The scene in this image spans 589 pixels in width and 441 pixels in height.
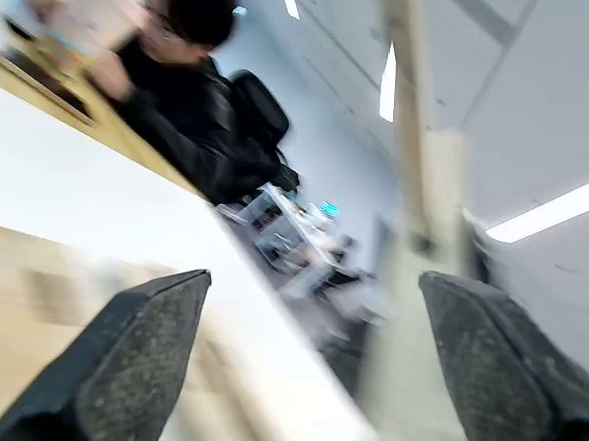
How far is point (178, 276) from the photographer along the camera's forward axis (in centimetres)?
8.6

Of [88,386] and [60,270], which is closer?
[88,386]

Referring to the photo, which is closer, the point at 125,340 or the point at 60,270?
the point at 125,340

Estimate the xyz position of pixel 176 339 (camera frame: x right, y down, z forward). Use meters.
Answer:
(-0.030, 0.030, 0.076)

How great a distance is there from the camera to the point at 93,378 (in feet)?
0.159

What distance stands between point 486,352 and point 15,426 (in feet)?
0.269

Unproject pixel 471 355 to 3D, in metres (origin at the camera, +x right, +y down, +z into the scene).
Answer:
(0.040, 0.030, 0.065)

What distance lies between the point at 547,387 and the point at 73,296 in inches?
11.02

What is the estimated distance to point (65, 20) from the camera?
19.70 inches

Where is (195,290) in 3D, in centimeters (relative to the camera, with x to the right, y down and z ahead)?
(-2.9, 2.0, 8.9)

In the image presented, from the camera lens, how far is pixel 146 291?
6.9 centimetres

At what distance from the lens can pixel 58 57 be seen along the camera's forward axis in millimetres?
517

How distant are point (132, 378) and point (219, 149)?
0.845 meters

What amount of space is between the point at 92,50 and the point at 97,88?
15.9 cm

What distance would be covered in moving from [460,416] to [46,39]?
0.684 m

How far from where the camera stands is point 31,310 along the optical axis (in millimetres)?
198

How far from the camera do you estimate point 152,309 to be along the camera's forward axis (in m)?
0.065

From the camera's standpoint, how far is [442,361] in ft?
0.264

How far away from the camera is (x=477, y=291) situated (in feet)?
0.226
